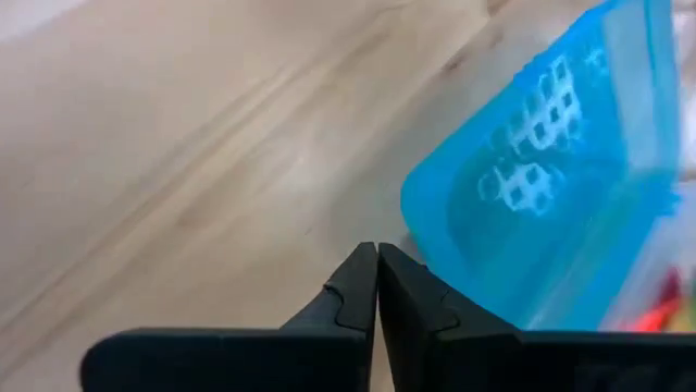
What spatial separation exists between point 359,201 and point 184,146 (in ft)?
0.217

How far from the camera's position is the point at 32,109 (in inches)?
3.70

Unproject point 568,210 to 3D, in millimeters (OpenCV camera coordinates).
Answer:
(116, 6, 186)

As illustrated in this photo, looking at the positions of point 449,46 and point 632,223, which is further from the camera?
point 632,223

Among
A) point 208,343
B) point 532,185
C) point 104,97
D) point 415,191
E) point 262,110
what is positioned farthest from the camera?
point 532,185

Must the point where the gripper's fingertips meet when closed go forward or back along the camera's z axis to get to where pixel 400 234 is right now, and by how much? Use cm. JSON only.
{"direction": "forward", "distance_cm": 4.0}

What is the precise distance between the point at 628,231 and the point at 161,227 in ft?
0.778

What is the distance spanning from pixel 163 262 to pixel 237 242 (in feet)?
0.075

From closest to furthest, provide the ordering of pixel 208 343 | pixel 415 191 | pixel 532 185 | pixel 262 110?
pixel 208 343 < pixel 262 110 < pixel 415 191 < pixel 532 185

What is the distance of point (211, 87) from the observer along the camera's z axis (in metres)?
0.116

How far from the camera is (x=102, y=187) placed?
0.101m

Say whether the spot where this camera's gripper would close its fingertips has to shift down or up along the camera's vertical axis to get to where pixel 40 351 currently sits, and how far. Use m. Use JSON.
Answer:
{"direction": "down", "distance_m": 0.022}

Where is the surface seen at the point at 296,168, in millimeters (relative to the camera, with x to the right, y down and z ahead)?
(-20, -11, 129)

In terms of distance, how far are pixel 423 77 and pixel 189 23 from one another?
0.096 metres

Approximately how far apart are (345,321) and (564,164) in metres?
0.173

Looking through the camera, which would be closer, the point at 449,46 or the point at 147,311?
the point at 147,311

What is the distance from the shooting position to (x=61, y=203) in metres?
0.096

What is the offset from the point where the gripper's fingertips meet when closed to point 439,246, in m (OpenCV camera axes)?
(0.028, 0.001, 0.039)

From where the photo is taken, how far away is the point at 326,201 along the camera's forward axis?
135 mm

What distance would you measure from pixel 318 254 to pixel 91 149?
78 millimetres

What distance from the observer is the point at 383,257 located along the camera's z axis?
0.305 ft

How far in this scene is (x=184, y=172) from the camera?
4.39 inches

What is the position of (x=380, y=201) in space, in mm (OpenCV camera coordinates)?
(12, 1, 146)

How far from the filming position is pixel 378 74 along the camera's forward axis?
0.147 metres

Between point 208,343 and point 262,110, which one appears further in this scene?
point 262,110

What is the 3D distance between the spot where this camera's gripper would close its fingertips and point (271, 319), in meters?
0.047

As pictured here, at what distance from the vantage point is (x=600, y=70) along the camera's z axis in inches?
7.55
